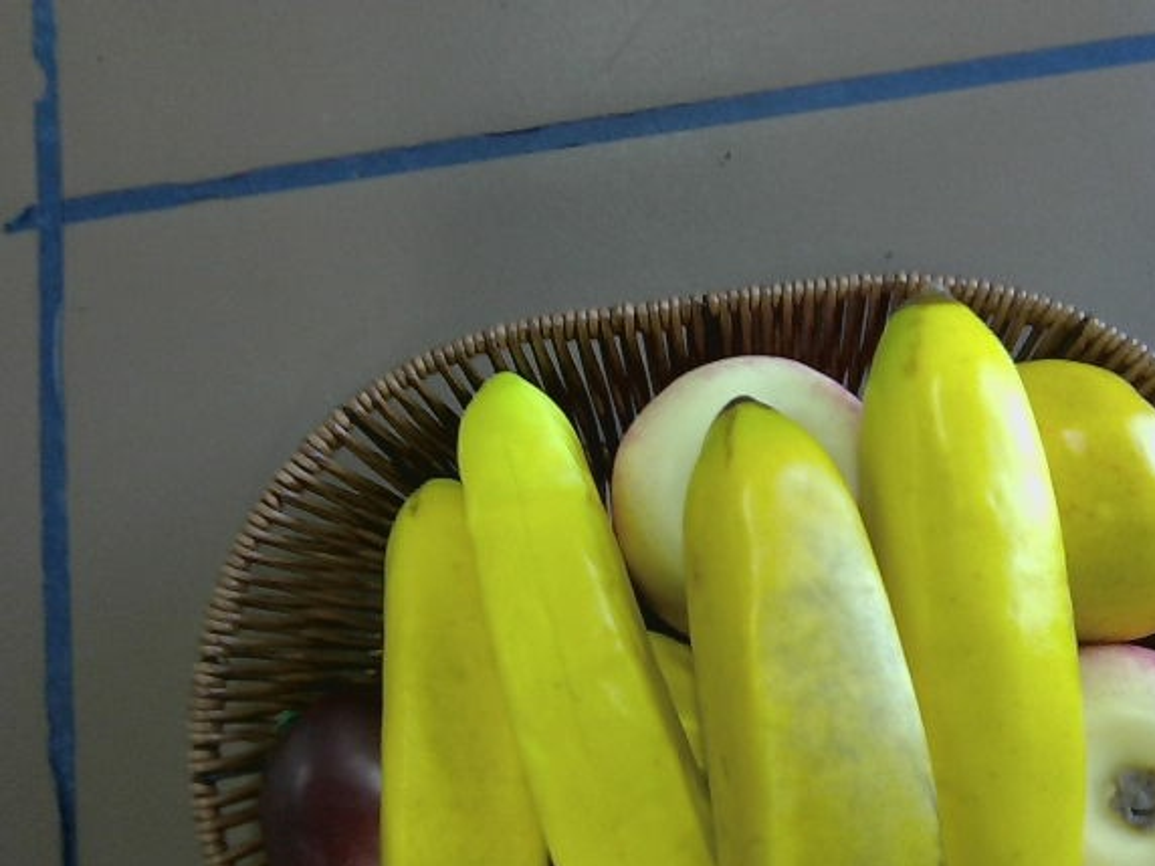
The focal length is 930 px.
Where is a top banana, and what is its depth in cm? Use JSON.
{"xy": [958, 499], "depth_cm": 19.1}
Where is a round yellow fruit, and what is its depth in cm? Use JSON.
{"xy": [1141, 515], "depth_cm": 21.7}
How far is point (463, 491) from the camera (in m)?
0.241
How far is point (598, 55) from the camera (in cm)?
32.7
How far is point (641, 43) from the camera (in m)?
0.327
